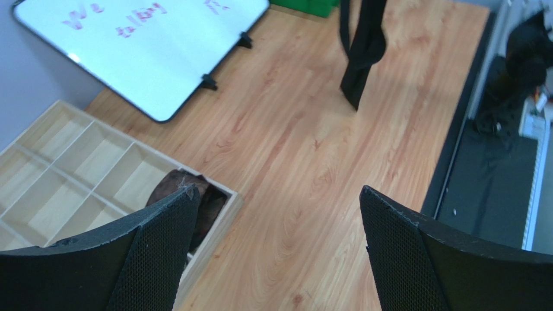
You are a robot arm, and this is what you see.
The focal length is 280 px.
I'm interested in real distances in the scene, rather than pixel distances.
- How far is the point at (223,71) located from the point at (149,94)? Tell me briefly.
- Close to 174 mm.
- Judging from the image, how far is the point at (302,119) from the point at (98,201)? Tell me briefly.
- ~397 mm
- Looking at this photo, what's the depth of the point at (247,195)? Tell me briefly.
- Around 491 mm.
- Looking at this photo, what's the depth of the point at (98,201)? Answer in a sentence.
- That's 483 mm.
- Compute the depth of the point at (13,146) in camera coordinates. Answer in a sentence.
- Its depth is about 524 mm.
